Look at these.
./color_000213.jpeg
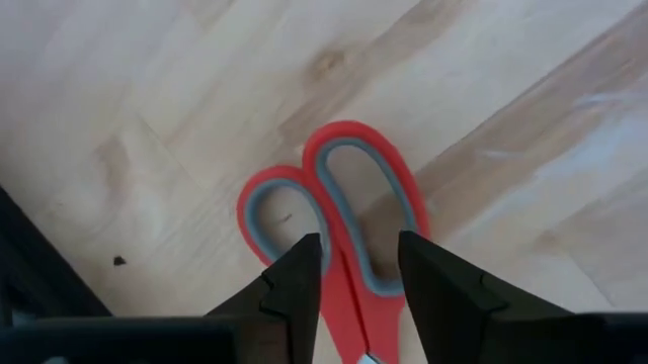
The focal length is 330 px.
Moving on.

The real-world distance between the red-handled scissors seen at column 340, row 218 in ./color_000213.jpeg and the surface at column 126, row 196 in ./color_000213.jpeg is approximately 10.0 centimeters.
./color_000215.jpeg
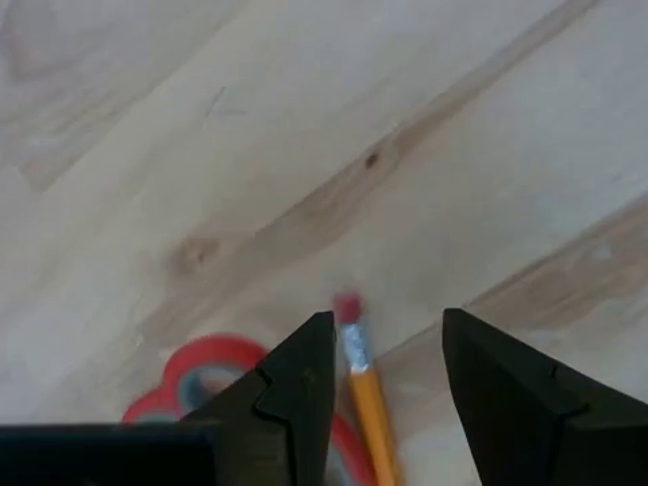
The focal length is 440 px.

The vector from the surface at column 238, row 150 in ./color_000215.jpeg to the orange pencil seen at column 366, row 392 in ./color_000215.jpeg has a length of 7.6 centimeters.
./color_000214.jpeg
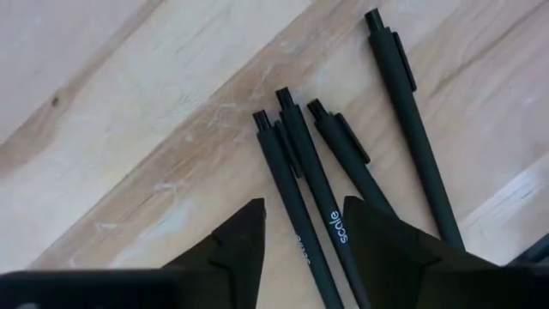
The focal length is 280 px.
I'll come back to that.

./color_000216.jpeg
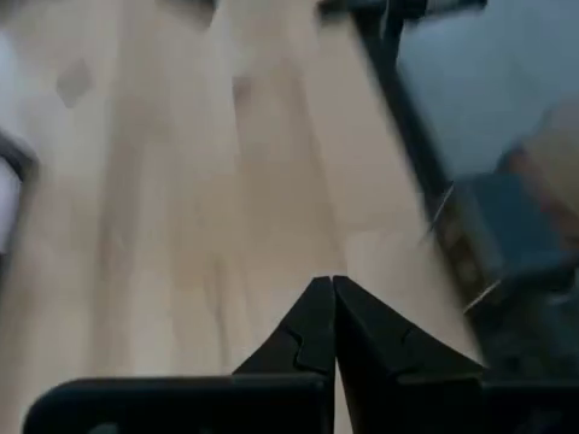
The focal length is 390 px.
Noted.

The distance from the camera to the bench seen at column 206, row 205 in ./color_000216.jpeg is 21.6 centimeters.
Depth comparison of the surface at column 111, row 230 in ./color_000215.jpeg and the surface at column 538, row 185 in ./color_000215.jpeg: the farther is the surface at column 111, row 230 in ./color_000215.jpeg.
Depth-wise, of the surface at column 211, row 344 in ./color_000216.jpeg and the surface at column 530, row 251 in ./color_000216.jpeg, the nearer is the surface at column 530, row 251 in ./color_000216.jpeg.
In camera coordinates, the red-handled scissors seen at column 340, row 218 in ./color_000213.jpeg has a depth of 13.1 centimeters.
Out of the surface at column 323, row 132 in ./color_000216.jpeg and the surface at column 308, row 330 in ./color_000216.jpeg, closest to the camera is the surface at column 308, row 330 in ./color_000216.jpeg.
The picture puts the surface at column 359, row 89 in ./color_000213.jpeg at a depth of 12.5 centimeters.
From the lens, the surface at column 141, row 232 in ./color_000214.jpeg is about 14.3 centimeters away.
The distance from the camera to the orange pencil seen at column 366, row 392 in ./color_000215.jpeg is 12.3 centimeters.
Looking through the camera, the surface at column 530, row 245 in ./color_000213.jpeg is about 12.7 centimeters away.
